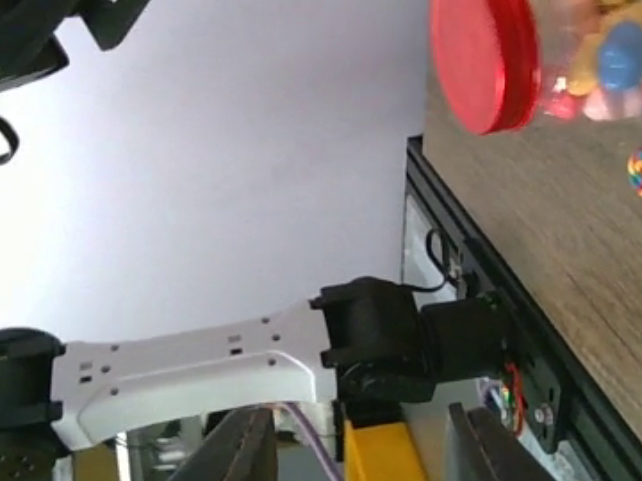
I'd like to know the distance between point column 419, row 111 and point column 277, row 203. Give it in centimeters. 19.7 cm
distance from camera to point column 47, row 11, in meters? 0.222 m
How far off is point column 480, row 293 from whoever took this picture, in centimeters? 59.3 cm
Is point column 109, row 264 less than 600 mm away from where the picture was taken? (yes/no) no
